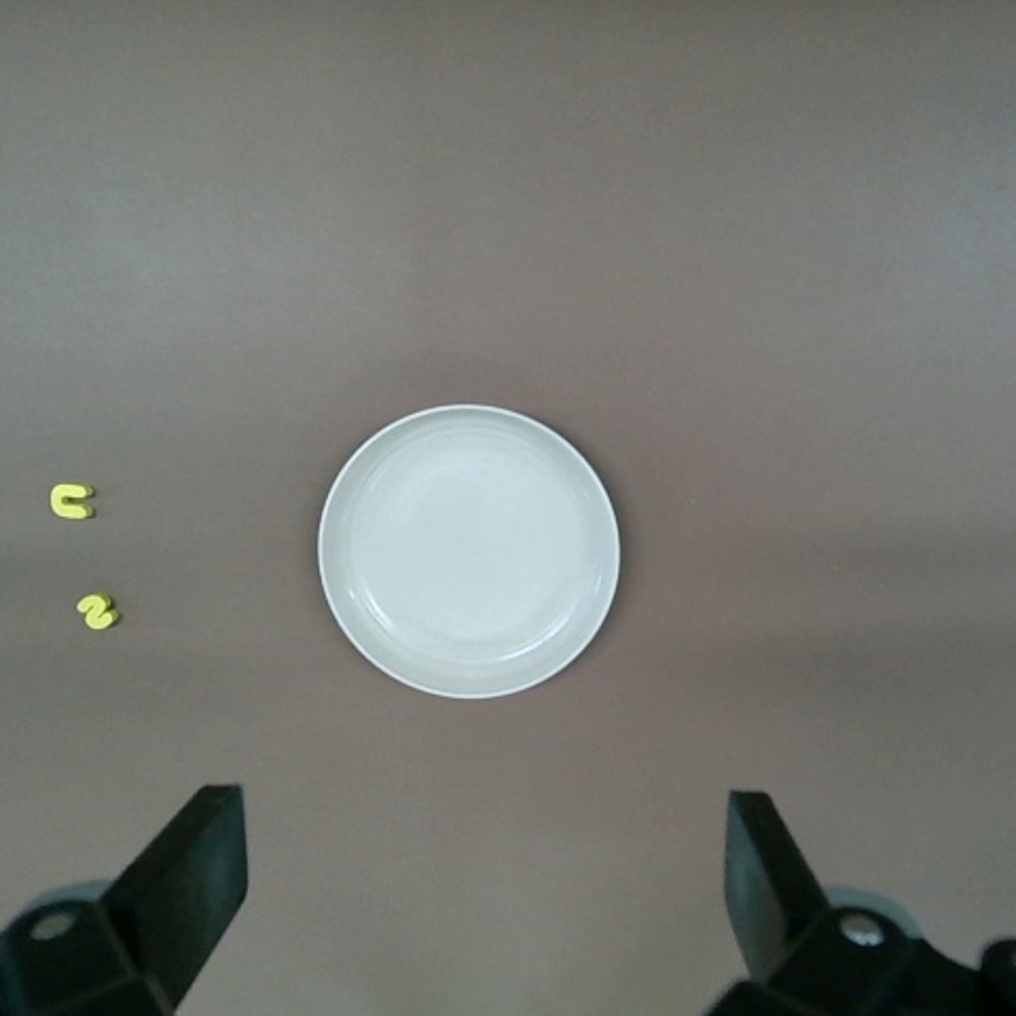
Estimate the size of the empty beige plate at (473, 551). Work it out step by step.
Actual size ~ 20.0 cm
Edges: (318, 552), (621, 552)
Size in the image = 621 - 318 = 303 px
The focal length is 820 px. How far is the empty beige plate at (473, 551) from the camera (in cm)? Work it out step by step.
Depth = focal length * actual size / size in the image = 820 * 20.0 / 303 = 54.1 cm
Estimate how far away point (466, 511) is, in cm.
55.3
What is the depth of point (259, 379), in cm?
54.6
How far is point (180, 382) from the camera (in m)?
0.547
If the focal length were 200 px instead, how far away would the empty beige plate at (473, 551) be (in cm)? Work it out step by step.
Depth = focal length * actual size / size in the image = 200 * 20.0 / 303 = 13.2 cm
